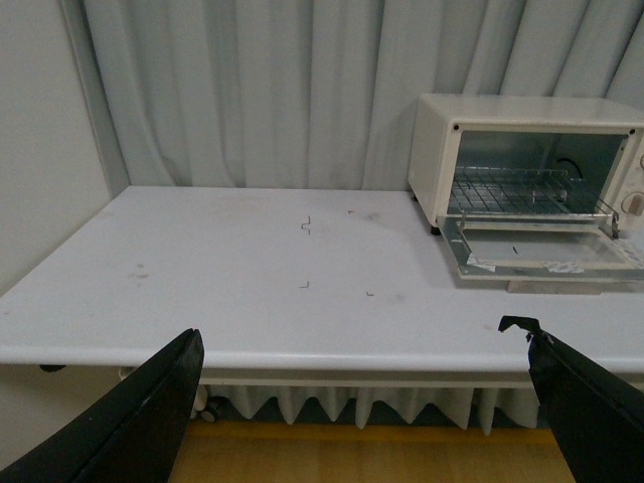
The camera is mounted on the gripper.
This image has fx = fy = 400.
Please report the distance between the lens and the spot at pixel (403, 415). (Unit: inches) 36.9 inches or so.
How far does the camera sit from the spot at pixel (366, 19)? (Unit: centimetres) Estimated at 67.3 centimetres.
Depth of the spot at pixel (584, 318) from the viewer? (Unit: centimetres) Approximately 50.8 centimetres.
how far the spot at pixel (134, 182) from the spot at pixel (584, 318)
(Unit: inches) roughly 32.3 inches
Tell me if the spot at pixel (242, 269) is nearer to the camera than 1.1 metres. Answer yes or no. Yes
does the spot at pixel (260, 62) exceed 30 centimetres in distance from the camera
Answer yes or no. Yes
